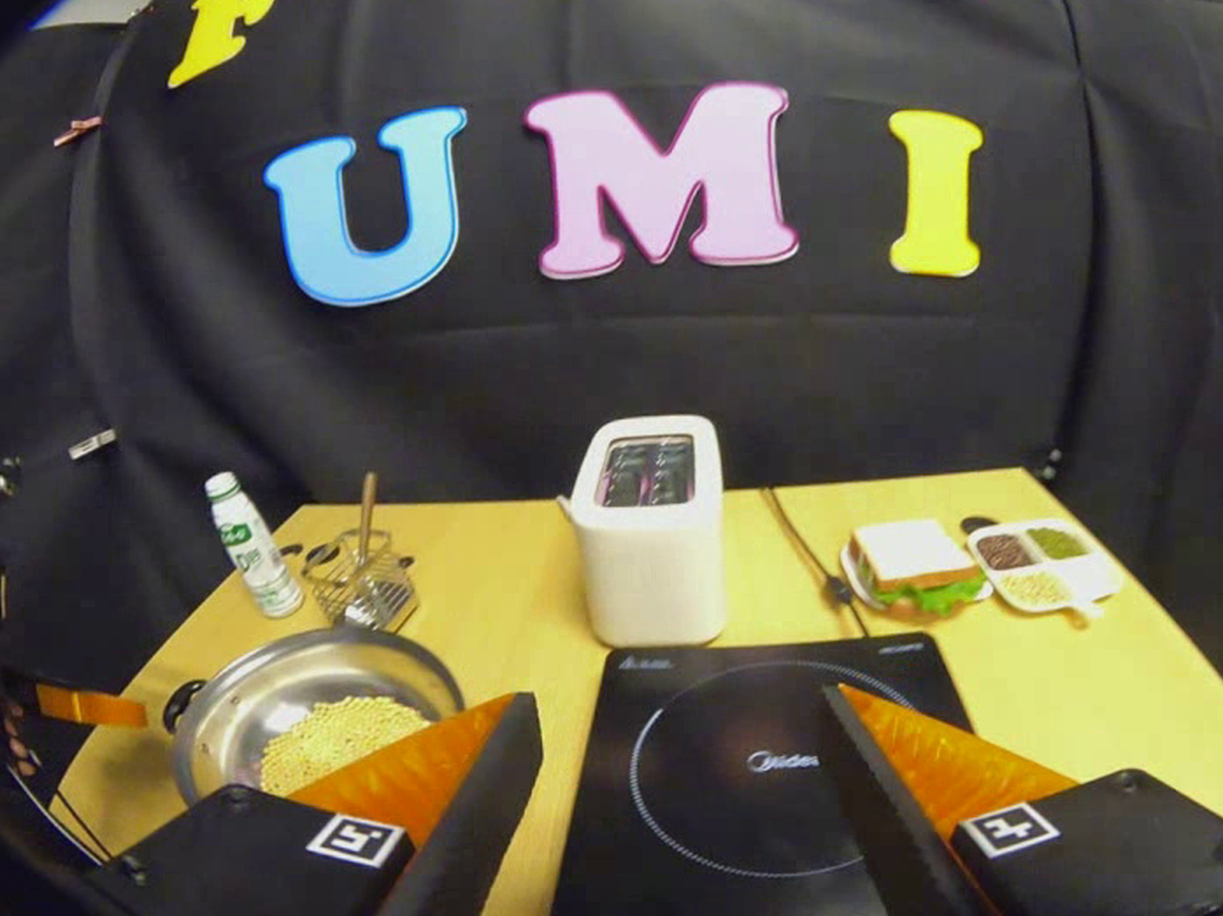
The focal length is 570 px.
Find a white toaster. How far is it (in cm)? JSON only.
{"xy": [643, 502], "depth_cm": 46.0}
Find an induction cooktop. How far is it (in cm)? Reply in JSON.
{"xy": [713, 853], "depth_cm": 25.0}
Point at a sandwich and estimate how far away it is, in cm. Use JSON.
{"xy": [916, 567], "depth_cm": 49.6}
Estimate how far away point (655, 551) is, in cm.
43.8
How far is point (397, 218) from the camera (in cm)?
68.7
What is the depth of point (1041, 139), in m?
0.658
